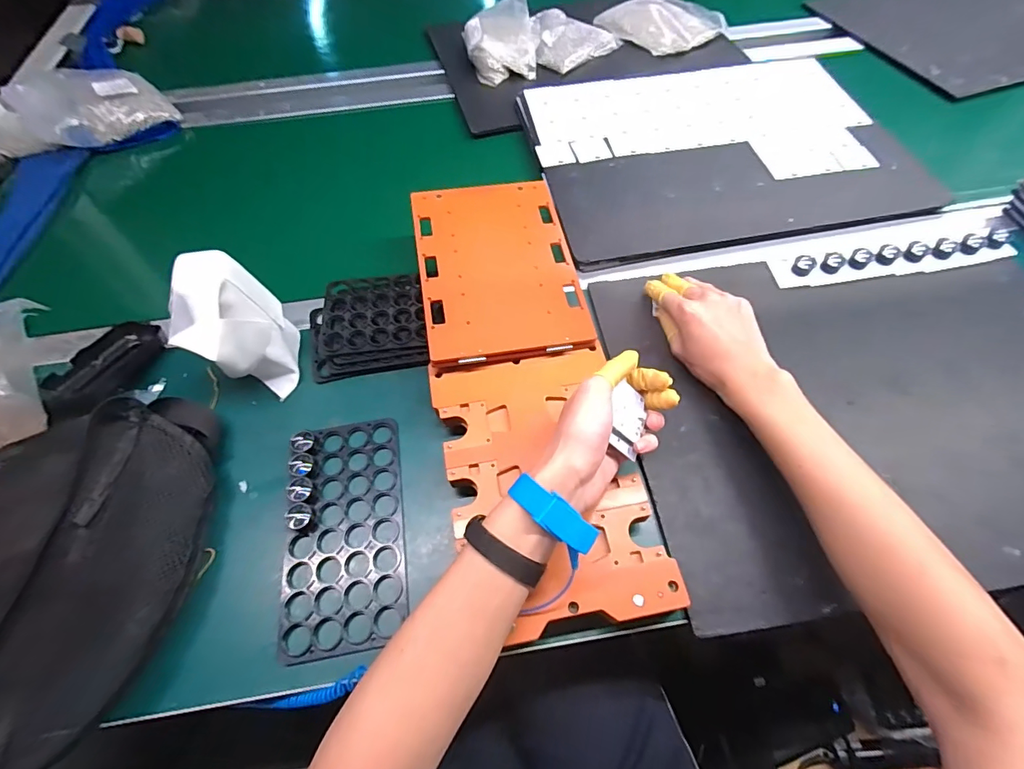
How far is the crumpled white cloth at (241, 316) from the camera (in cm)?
44.6
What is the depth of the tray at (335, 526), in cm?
40.6
